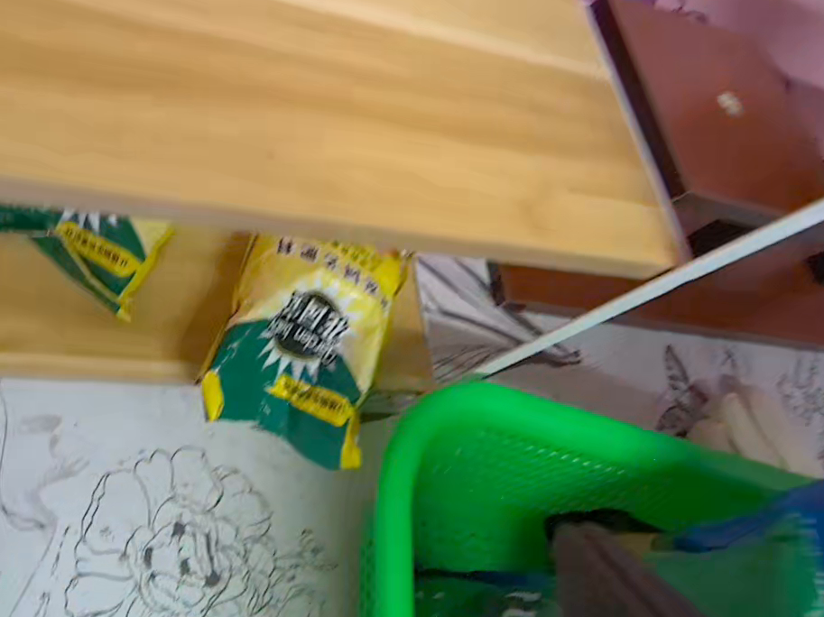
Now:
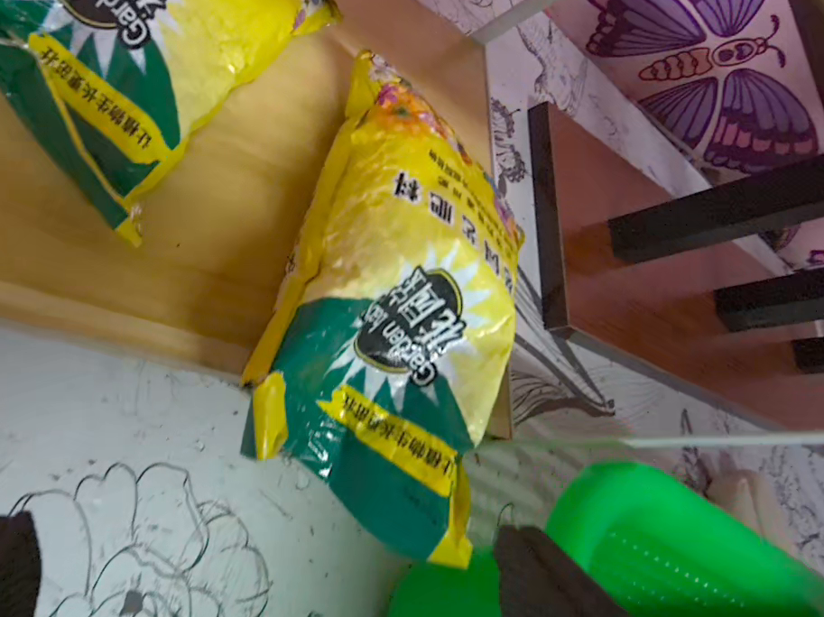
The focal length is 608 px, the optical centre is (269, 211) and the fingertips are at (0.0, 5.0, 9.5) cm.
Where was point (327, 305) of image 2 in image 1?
[237, 327]
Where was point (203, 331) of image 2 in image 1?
[187, 359]
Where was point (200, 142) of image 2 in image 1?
[166, 251]
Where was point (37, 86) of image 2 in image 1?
[63, 250]
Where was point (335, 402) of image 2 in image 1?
[279, 386]
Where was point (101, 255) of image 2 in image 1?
[119, 330]
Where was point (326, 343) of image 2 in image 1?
[244, 348]
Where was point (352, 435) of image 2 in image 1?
[291, 404]
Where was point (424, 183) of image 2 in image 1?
[299, 240]
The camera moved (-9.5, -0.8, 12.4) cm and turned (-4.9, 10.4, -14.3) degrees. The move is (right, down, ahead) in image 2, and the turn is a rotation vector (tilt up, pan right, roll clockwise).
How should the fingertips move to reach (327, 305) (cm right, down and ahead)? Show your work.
Match in image 1: (237, 327)
Lens distortion: small
Corrected for the turn = (237, 327) rotated by (4.9, -10.4, 14.3) degrees = (104, 251)
Shift in x = 104 - 327 = -223 px
Pixels from centre = 104 - 269 = -165 px
Depth = (focal length · move right - pixels from centre · move ahead) / shift = (608 · (-9.5) - (-165) · 12.4) / (-223) = (-5776 - (-2046)) / (-223) = -3730 / (-223) = 16.7 cm
Right of the camera ≈ 1.6 cm
Down from the camera ≈ 2.4 cm
From the fingertips = (right, down, depth) - fingertips = (1.6, 2.4, 16.7) - (0.0, 5.0, 9.5) = (1.6, -2.6, 7.2) cm
Between the fingers? no
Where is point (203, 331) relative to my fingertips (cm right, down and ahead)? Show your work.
Match in image 1: (187, 359)
Lens distortion: small
Corrected for the turn = (187, 359) rotated by (4.9, -10.4, 14.3) degrees = (45, 271)
Shift in x = 45 - 203 = -158 px
Pixels from centre = 45 - 269 = -224 px
Depth = (focal length · move right - pixels from centre · move ahead) / shift = (608 · (-9.5) - (-224) · 12.4) / (-158) = (-5776 - (-2777.6)) / (-158) = -2998.4 / (-158) = 19.0 cm
Right of the camera ≈ -2.0 cm
Down from the camera ≈ 3.5 cm
From the fingertips = (right, down, depth) - fingertips = (-2.0, 3.5, 19.0) - (0.0, 5.0, 9.5) = (-2.0, -1.5, 9.5) cm
Between the fingers? no
